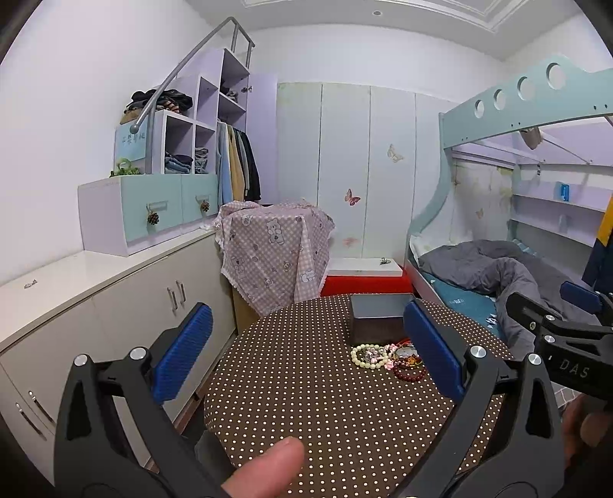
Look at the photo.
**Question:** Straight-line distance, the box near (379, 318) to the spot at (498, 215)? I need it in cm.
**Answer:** 214.7 centimetres

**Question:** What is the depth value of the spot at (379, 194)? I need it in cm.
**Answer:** 182.1 centimetres

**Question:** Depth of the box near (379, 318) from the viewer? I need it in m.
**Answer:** 0.393 metres

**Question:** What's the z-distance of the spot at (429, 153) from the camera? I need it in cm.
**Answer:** 169.2 centimetres

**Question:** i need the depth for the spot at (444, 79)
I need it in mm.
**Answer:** 1507 millimetres

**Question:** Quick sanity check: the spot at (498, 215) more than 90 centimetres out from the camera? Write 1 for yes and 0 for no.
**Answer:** 1

